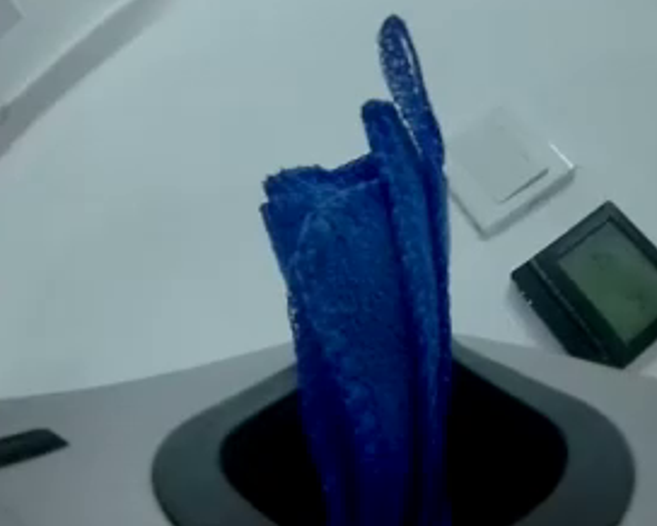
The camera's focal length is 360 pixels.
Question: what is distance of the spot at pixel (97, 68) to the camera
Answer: Along the camera's viewing axis, the spot at pixel (97, 68) is 728 millimetres out.

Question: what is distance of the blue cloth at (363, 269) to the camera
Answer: Along the camera's viewing axis, the blue cloth at (363, 269) is 82 millimetres out.

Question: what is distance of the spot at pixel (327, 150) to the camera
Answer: Along the camera's viewing axis, the spot at pixel (327, 150) is 327 millimetres out.

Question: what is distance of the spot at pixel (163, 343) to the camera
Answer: Along the camera's viewing axis, the spot at pixel (163, 343) is 320 millimetres out.

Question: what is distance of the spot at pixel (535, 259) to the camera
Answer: Along the camera's viewing axis, the spot at pixel (535, 259) is 210 millimetres out.

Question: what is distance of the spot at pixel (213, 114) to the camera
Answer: Along the camera's viewing axis, the spot at pixel (213, 114) is 428 millimetres out.

